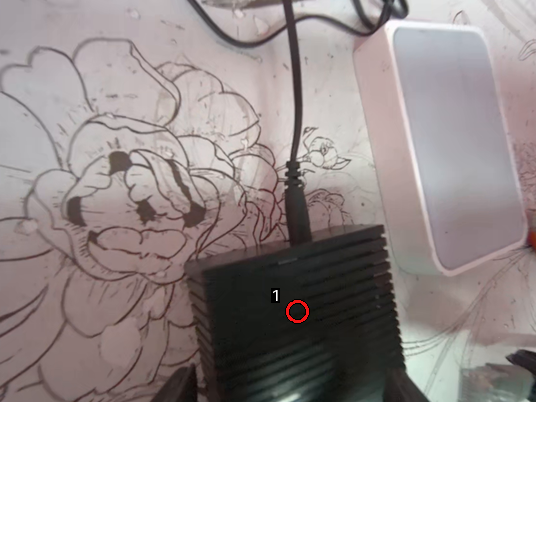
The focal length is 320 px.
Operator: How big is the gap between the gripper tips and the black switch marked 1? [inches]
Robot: Roughly 1 in
